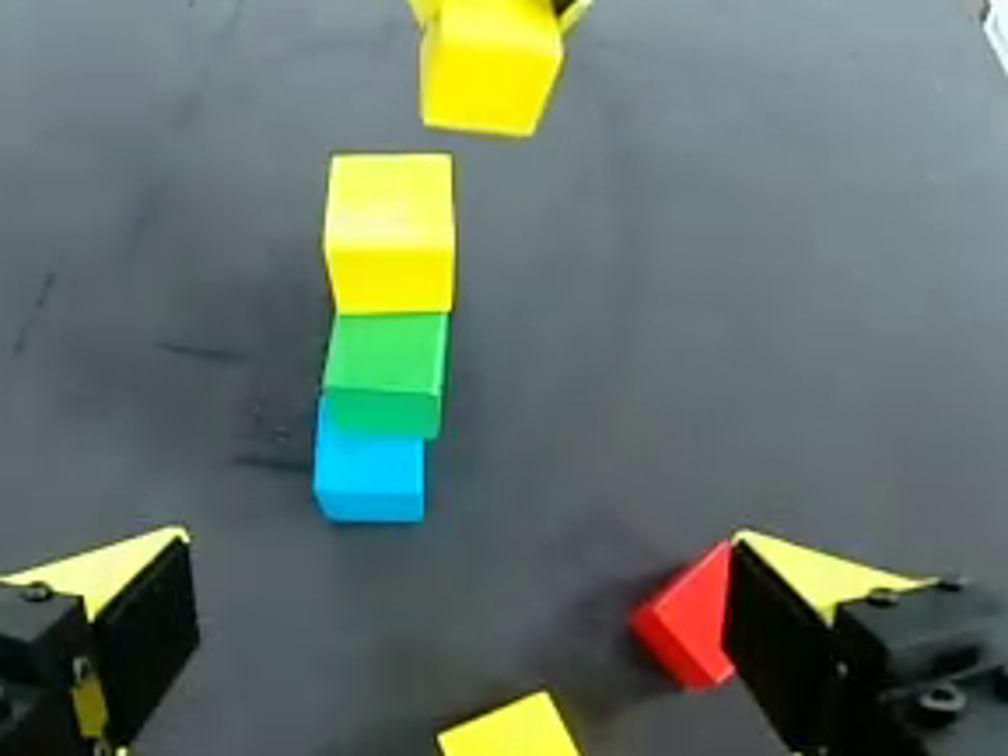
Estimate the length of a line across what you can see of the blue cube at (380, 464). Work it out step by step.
Real span ≈ 3.0 cm
Endpoints: (315, 461), (420, 467)
Apparent span = √((420 - 315)² + (467 - 461)²) = 105 px
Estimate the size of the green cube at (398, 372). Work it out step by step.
Real span ≈ 3.1 cm
Endpoints: (325, 365), (443, 377)
Apparent span = √((443 - 325)² + (377 - 365)²) = 119 px
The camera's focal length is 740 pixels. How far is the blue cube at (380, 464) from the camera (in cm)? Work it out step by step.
Distance = focal length · real span / apparent span = 740 · 3.0 / 105 = 21.1 cm
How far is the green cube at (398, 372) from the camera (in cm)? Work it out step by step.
Distance = focal length · real span / apparent span = 740 · 3.1 / 119 = 19.3 cm
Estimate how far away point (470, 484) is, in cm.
23.1
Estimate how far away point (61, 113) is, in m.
0.327
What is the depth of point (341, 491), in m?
0.199
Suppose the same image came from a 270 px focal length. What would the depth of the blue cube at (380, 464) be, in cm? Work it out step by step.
Distance = focal length · real span / apparent span = 270 · 3.0 / 105 = 7.7 cm
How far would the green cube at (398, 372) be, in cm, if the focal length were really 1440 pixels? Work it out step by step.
Distance = focal length · real span / apparent span = 1440 · 3.1 / 119 = 37.5 cm
